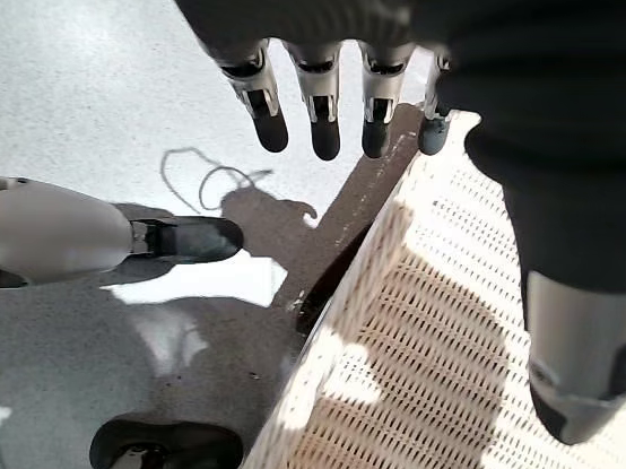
> The point at (320,422) or the point at (23,121): which one is farther away from the camera? Answer in JSON.
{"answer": "point at (23,121)"}
> Between the point at (442,328) and the point at (602,327), which is nearer the lens? Answer in JSON.
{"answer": "point at (602,327)"}
> Does the point at (243,118) or the point at (87,201) sit farther from the camera? Answer in JSON.
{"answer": "point at (243,118)"}
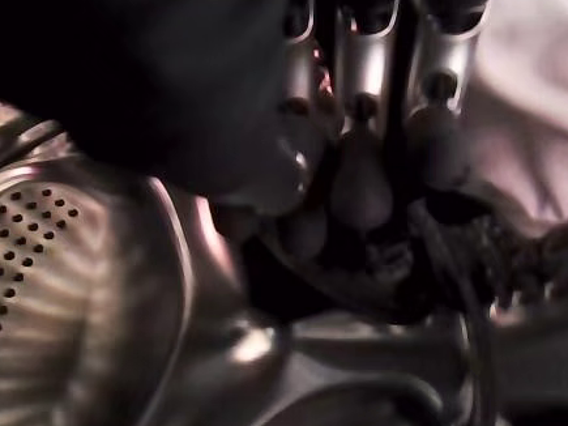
> The point at (179,170) or the point at (13,234): which one is farther away from the camera? Answer in JSON.
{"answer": "point at (13,234)"}
> Between the point at (148,43) and the point at (307,160), which is nearer the lens? Answer in JSON.
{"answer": "point at (148,43)"}
> Does the point at (358,123) or the point at (229,127) sit farther from the camera? Answer in JSON.
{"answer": "point at (358,123)"}
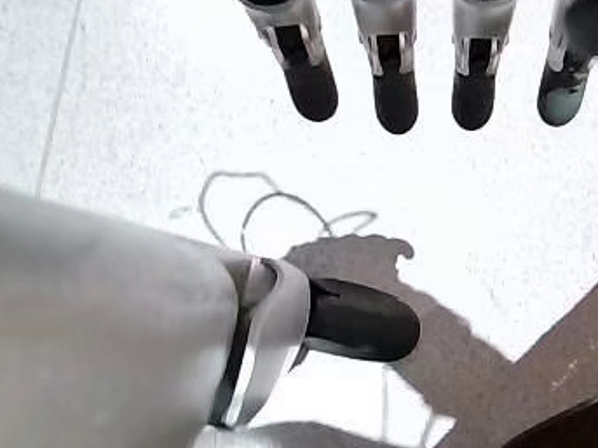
> The point at (312,25) or the point at (353,173): which one is farther away from the camera? Answer in JSON.
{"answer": "point at (353,173)"}
> Between the point at (20,393) and the point at (204,420), which is nearer the lens? Answer in JSON.
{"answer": "point at (20,393)"}
> Does the point at (145,394) or the point at (482,358) sit farther from the camera? Answer in JSON.
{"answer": "point at (482,358)"}
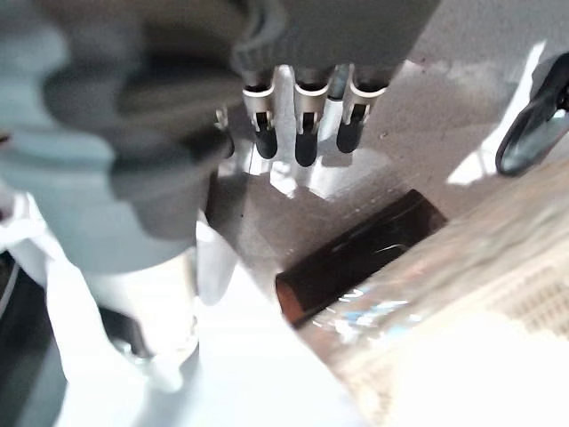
> The point at (450,125) or the point at (289,60): which one is farther away from the camera? Answer in JSON.
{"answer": "point at (450,125)"}
> Between the point at (516,45) and the point at (387,42), which is nearer the lens? Answer in JSON.
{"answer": "point at (387,42)"}
> Does the point at (237,216) or the point at (242,90) sit farther from the camera? Answer in JSON.
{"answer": "point at (237,216)"}
